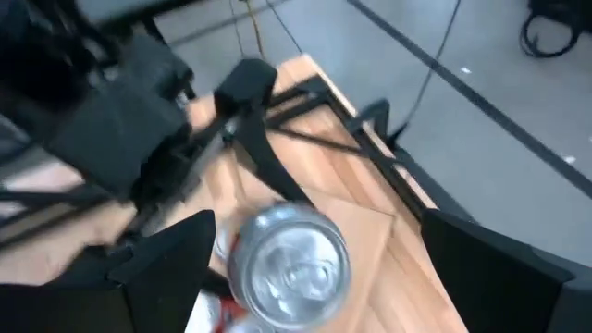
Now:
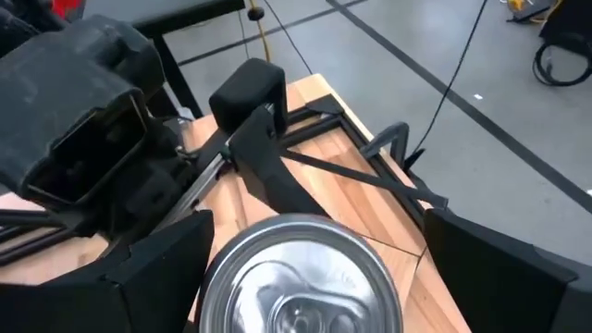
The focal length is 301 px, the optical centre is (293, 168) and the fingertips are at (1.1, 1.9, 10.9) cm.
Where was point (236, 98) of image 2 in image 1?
[237, 96]
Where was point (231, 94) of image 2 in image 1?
[233, 92]
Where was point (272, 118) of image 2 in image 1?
[260, 101]
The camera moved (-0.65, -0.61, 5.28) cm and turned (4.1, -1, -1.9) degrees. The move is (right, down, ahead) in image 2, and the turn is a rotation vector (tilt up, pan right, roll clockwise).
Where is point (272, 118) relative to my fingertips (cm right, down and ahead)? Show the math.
In image 1: (260, 101)
Lens distortion: small
Without the rotation = (260, 101) rotated by (-4.1, 1, 1.9) degrees = (268, 122)
Parallax in x = 268 - 272 = -4 px, too small to triangulate
Estimated depth ≈ 15.9 cm
Right of the camera = (x - centre x) * depth / focal length = (272 - 293) * 15.9 / 301 = -1.1 cm
Down from the camera = (y - centre y) * depth / focal length = (118 - 168) * 15.9 / 301 = -2.6 cm
Offset = (right, down, depth) - fingertips = (-1.1, -2.6, 15.9) - (1.1, 1.9, 10.9) = (-2.2, -4.5, 5.0) cm
Between the fingers? no
